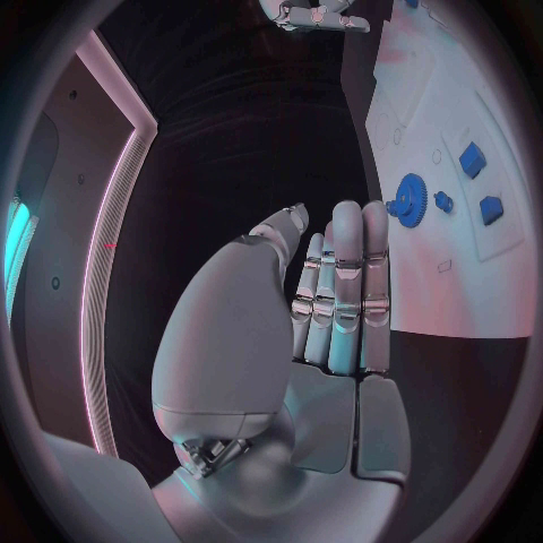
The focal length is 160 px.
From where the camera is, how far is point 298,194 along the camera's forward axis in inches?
26.91

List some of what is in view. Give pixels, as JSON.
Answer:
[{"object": "gear", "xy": [407, 200]}]

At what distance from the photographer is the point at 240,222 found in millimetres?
710

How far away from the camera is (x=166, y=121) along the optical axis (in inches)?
45.58

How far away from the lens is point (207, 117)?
3.164 ft

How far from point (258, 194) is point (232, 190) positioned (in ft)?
0.498

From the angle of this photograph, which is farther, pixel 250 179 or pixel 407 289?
pixel 250 179

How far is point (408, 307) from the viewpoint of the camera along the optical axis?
0.170m

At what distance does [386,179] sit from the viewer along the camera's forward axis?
0.748ft

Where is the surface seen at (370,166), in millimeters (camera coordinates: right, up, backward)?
(228, 199, -286)

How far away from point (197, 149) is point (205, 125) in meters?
0.246

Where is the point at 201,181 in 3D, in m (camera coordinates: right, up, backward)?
(-0.437, 0.443, -0.814)

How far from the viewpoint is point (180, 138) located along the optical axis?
0.989m

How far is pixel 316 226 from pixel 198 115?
52.84 inches

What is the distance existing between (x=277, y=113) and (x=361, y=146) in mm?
781

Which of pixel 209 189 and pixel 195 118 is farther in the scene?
pixel 195 118

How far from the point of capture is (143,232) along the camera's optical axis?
86.2cm
